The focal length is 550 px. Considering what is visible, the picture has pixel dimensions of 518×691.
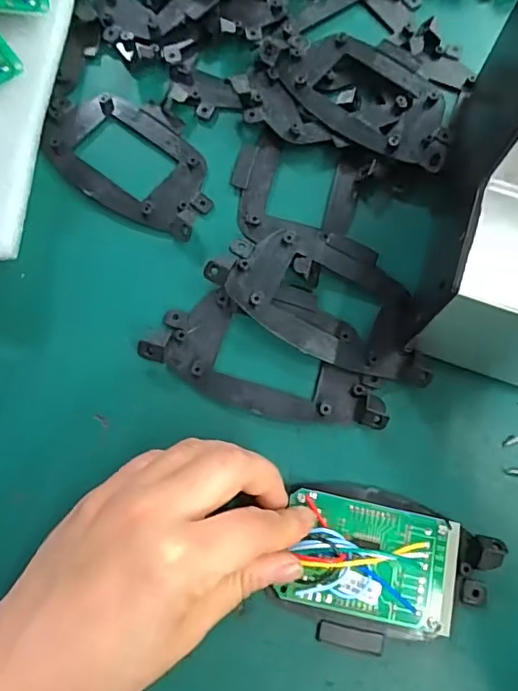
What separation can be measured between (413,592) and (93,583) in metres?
0.145

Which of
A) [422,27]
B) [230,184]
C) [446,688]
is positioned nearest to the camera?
[446,688]

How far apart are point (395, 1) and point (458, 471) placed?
30.4 centimetres

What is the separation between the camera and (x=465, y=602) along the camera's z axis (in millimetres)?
256

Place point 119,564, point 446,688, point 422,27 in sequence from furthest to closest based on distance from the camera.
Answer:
point 422,27
point 446,688
point 119,564

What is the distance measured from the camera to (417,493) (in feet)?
0.886

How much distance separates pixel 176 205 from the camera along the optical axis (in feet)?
1.016

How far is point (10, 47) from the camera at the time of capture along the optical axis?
11.93 inches

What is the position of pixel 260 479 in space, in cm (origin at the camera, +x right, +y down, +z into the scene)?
(0.0, 5.8, 23.4)

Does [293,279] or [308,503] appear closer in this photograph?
[308,503]

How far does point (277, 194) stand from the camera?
31.6 cm

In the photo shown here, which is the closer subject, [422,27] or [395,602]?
[395,602]

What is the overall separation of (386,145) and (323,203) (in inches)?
1.99

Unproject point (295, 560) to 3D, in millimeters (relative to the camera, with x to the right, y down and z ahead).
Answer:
(16, 94, 238)

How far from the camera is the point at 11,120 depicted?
29.1cm

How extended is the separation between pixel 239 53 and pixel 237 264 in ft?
0.509

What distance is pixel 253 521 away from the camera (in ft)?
0.726

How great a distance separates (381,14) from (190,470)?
12.60 inches

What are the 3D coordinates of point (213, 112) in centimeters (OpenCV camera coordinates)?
(-2.8, -14.1, 33.1)

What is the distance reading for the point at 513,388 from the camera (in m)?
0.288

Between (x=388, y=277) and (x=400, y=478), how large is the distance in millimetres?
107

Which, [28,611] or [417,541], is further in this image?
[417,541]

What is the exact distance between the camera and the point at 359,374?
28.5 cm
